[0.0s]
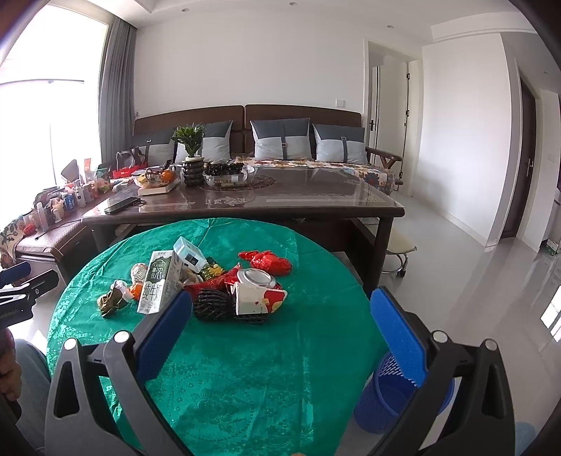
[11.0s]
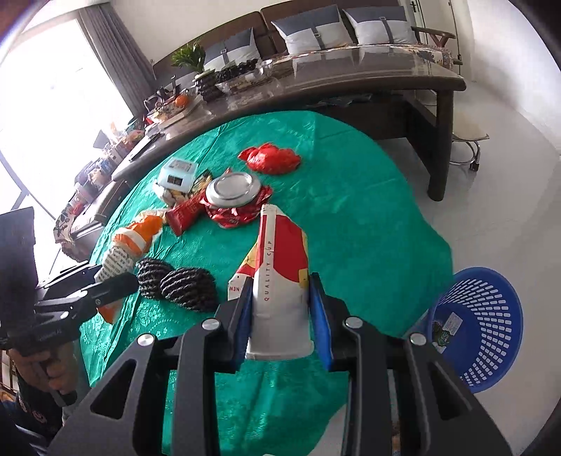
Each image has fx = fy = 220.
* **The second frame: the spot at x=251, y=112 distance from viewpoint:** 0.5 metres.
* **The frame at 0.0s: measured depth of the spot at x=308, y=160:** 2.0 metres.
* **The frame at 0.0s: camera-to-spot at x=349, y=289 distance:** 0.4 metres.
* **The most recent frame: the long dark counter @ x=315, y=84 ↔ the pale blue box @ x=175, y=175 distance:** 0.4 metres.
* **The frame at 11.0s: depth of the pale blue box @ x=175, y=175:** 0.3 metres.
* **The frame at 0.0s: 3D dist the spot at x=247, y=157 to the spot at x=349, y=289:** 1.9 metres.
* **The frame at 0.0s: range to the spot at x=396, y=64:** 2.2 metres.
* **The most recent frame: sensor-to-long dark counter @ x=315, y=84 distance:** 0.5 metres.
